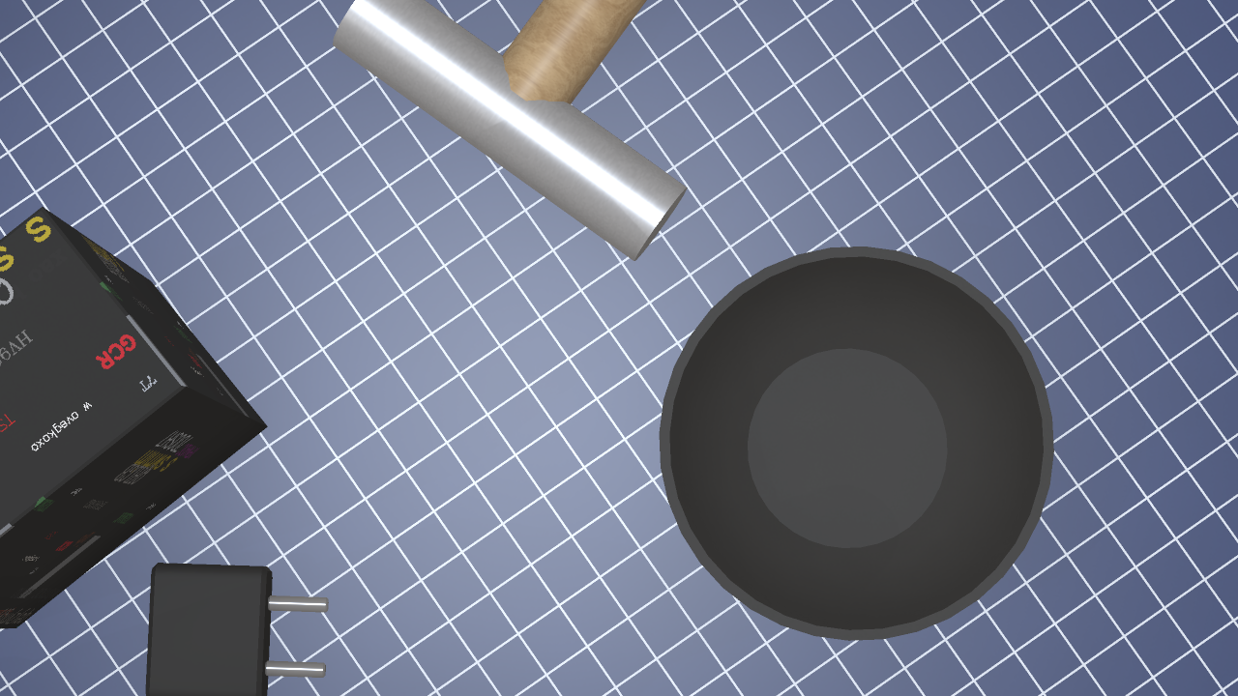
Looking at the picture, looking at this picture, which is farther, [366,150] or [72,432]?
[366,150]

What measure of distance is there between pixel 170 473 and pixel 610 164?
155 millimetres

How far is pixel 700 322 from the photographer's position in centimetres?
81.8

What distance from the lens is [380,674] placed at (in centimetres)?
84.5

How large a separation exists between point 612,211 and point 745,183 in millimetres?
48

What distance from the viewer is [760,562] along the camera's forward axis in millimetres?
832

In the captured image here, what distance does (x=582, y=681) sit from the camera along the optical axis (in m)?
0.845

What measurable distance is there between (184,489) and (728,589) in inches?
6.44

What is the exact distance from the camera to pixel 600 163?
0.831m

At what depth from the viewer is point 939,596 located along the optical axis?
2.691 ft

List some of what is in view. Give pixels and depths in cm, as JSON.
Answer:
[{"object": "bowl", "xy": [856, 443], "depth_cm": 84.7}]

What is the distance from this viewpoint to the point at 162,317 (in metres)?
0.783

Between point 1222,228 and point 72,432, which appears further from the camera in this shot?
point 1222,228

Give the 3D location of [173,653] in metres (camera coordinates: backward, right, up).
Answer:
(-0.827, -0.129, -0.088)

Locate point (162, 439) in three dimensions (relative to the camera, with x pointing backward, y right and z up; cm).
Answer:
(-73.2, -11.7, -2.3)

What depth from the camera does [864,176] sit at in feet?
2.815

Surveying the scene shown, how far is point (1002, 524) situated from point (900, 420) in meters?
0.046
